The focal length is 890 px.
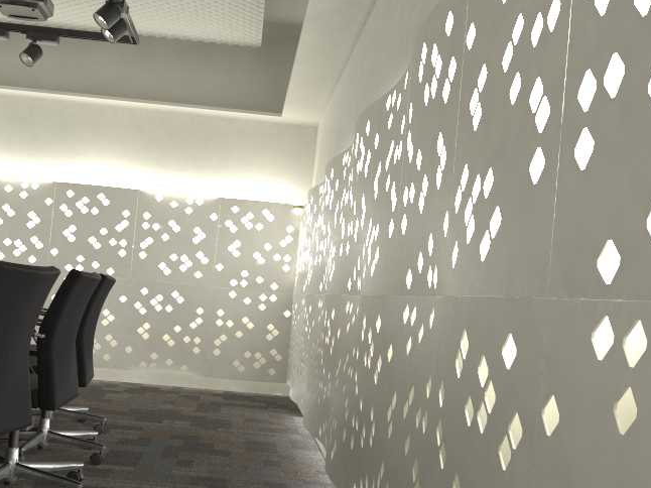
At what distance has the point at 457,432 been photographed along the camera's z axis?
1529 millimetres

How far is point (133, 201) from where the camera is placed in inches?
253

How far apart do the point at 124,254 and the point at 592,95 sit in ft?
18.3

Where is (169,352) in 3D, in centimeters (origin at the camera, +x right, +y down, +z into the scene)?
(-113, 78, 640)

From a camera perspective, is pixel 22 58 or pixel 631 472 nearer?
pixel 631 472

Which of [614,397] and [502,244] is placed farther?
[502,244]

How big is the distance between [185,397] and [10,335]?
12.3 ft

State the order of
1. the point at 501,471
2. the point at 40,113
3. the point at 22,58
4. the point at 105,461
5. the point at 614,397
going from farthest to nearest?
the point at 40,113 → the point at 22,58 → the point at 105,461 → the point at 501,471 → the point at 614,397

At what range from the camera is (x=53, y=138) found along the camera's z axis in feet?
21.4

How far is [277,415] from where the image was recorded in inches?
214

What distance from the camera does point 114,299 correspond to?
6.37 meters

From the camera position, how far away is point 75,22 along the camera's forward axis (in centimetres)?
621

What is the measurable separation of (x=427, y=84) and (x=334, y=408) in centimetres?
160

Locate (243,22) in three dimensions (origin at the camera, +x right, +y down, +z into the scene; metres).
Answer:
(-0.54, -1.45, 5.88)

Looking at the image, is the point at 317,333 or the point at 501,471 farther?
the point at 317,333

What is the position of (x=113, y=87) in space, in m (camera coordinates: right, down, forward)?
(-1.57, -1.16, 6.60)

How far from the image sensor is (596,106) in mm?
1083

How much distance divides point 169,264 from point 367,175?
361cm

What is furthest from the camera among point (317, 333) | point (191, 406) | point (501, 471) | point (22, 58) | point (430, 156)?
point (191, 406)

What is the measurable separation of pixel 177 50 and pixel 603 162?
5.93 meters

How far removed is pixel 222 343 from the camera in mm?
6425

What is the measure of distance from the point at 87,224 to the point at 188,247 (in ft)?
2.46

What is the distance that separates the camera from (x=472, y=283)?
147cm
